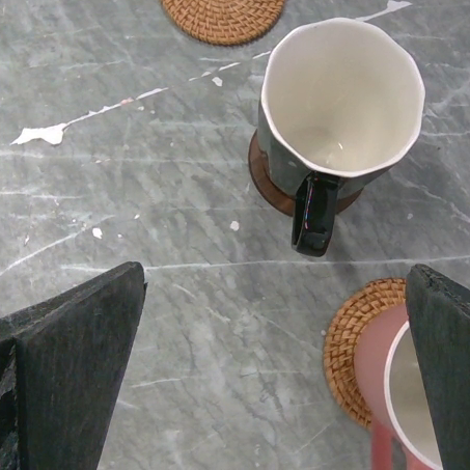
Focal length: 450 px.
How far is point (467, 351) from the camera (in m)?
0.097
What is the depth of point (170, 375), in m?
0.300
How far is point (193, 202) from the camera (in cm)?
32.3
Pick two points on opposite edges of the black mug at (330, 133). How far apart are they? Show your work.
Physical size ~ 7.3 cm
Opposite edges: (265, 79), (380, 174)
Size in the image = sqrt((380 - 265)**2 + (174 - 79)**2) = 149 px
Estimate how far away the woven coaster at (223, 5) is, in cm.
35.0
